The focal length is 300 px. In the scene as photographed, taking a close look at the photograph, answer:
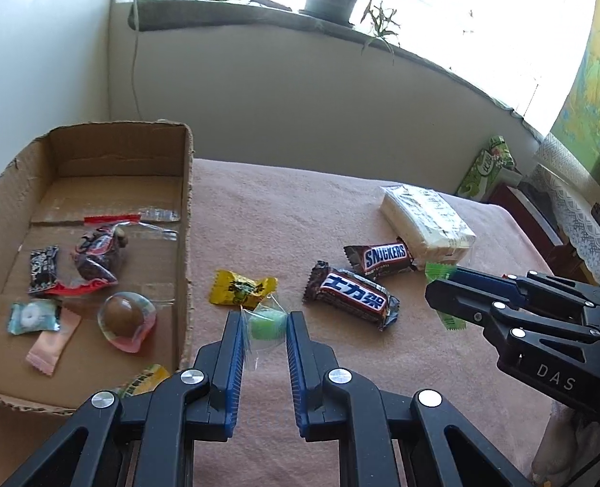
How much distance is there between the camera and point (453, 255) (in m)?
0.29

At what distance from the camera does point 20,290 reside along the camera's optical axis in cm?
14.7

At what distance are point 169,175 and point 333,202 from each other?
0.18 meters

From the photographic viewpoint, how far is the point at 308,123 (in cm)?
71.9

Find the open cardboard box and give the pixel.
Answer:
(182, 233)

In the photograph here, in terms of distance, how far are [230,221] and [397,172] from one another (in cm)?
77.0

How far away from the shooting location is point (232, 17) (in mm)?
493

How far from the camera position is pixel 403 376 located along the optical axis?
0.20m

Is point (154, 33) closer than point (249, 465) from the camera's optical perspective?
No

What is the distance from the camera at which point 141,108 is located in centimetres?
57.8

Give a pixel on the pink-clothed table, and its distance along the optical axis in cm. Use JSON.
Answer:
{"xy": [319, 214], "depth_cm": 31.4}

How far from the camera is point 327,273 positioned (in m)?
0.24

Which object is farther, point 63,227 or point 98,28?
point 98,28

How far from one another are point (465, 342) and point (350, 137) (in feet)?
2.15

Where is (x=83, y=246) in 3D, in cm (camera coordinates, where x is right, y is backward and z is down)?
(-14.9, -16.5, 0.2)

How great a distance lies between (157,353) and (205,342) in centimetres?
3.4

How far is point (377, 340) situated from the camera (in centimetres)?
22.4

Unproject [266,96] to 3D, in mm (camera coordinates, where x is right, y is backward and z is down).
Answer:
(-73, -644, -352)

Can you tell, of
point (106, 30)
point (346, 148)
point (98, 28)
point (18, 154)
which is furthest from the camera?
point (346, 148)
